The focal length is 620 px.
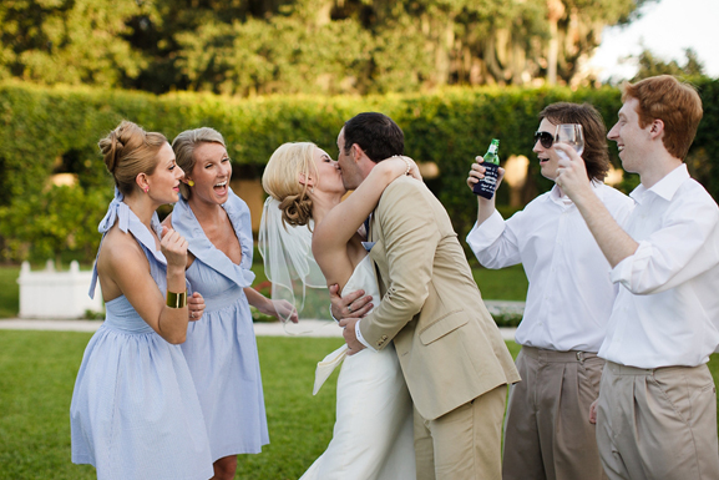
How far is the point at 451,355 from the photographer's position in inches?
106

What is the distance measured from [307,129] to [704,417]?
16860 mm

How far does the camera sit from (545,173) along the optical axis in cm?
360

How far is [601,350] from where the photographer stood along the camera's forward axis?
269cm

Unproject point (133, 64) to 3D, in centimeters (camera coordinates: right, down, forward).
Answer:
(-877, -683, 2422)

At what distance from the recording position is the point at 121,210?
2938mm

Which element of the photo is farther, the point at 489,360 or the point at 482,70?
the point at 482,70

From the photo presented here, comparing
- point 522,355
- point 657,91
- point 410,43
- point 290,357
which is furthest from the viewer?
point 410,43

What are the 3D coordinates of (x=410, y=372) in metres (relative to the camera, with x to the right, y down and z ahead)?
(0.23, 0.59, 2.76)

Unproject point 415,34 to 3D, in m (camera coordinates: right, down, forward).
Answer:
(1.97, -7.21, 21.86)

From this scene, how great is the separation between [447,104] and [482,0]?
5.61 metres

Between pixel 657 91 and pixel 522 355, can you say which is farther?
pixel 522 355

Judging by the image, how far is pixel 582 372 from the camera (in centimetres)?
329

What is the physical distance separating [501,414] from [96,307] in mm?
11939

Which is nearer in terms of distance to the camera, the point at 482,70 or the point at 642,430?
the point at 642,430

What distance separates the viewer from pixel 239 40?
69.3 ft

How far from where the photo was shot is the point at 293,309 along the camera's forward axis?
148 inches

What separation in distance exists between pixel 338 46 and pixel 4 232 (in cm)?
1248

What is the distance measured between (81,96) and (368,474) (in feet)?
61.8

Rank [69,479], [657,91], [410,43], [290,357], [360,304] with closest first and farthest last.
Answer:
[657,91] < [360,304] < [69,479] < [290,357] < [410,43]

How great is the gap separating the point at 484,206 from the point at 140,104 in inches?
691

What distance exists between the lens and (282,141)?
19.0m

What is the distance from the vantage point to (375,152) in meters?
2.89
